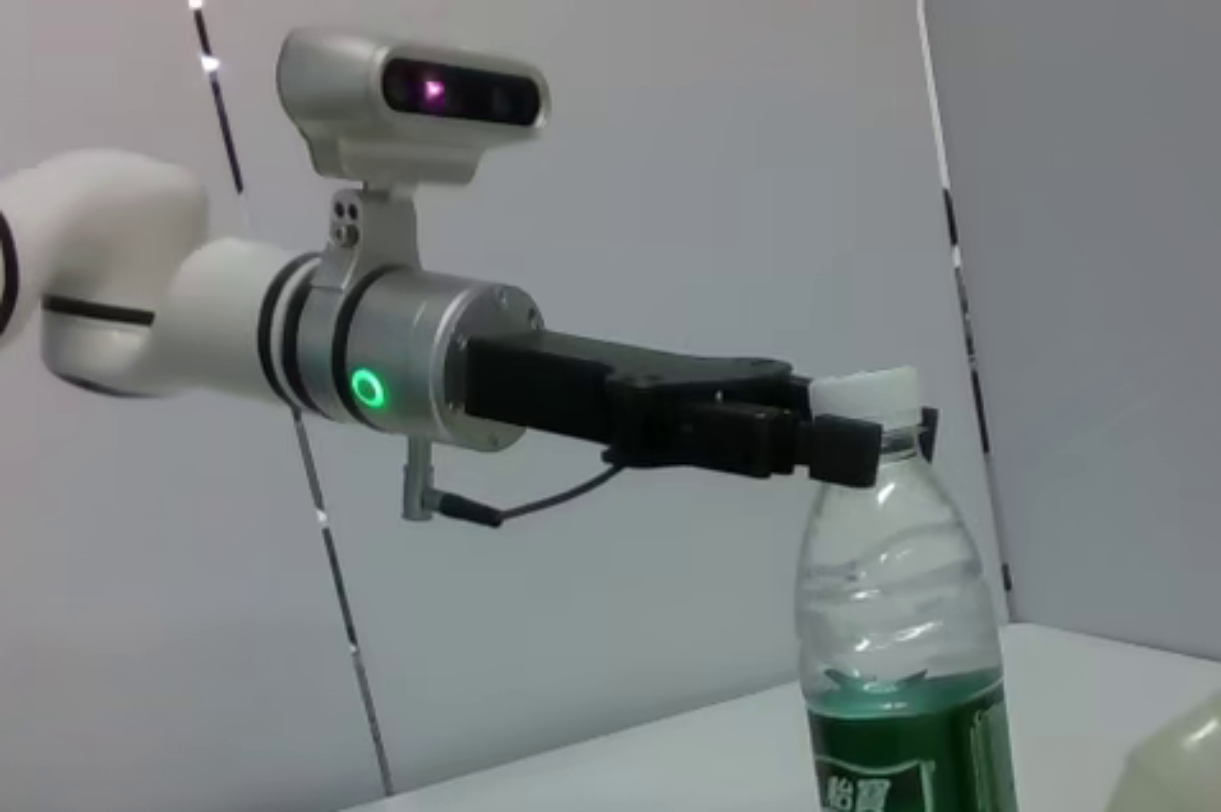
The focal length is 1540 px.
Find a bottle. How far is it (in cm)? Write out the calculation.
Pixel: (897, 614)
Opposite edges: (809, 706), (1002, 683)
Size in pixels = sqrt((1002 - 809)^2 + (706 - 683)^2) = 194 px
Physical size: about 5.7 cm
Distance from the camera = focal length * physical size / size in pixels = 1540 * 5.7 / 194 = 45.2 cm
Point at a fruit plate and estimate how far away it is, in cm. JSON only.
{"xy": [1209, 803], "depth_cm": 53.5}
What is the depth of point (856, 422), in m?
0.442
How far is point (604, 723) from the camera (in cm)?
92.0
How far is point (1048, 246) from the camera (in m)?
0.861
